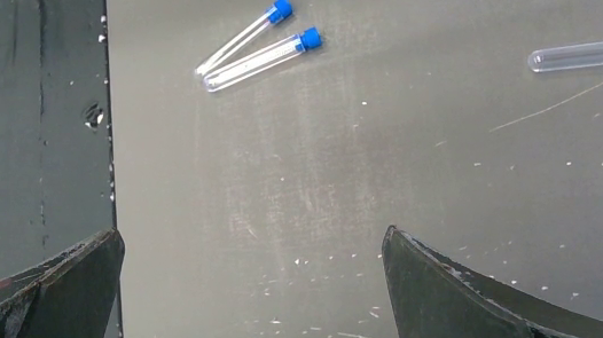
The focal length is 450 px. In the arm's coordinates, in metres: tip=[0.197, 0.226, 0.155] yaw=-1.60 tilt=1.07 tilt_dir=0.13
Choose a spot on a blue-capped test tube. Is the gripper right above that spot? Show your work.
Blue-capped test tube: pixel (280, 12)
Where the gripper would land: (317, 252)
Gap right in the picture ≈ -0.022 m
Gap up in the picture ≈ 0.164 m
Picture right, in the arm's axes = (cos(yaw), sin(yaw)) = (cos(-1.60), sin(-1.60)) = (-0.029, -1.000)
Picture up, in the arm's axes = (-sin(yaw), cos(yaw)) = (1.000, -0.029)
Move = gap right × picture right + gap up × picture up = -0.022 × (-0.029, -1.000) + 0.164 × (1.000, -0.029) = (0.165, 0.017) m
New position = tip + move = (0.197, 0.226) + (0.165, 0.017) = (0.362, 0.243) m
Distance to move = √(0.165² + 0.017²) = 0.166 m
Lined up (within 0.02 m)? 0.166 ≥ 0.02, so no
